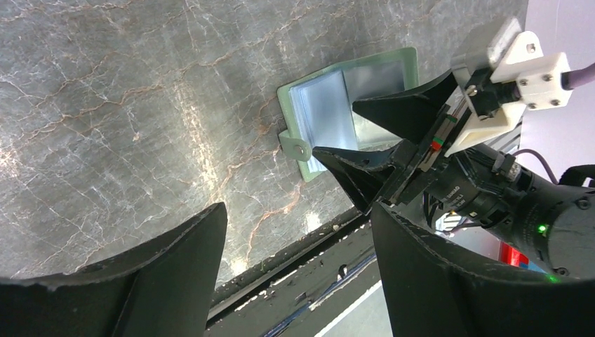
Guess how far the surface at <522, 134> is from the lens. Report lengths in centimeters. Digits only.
72.5
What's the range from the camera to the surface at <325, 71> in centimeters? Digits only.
31.4
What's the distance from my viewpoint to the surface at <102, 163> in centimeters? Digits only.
21.2
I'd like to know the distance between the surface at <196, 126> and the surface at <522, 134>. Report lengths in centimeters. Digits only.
78.1
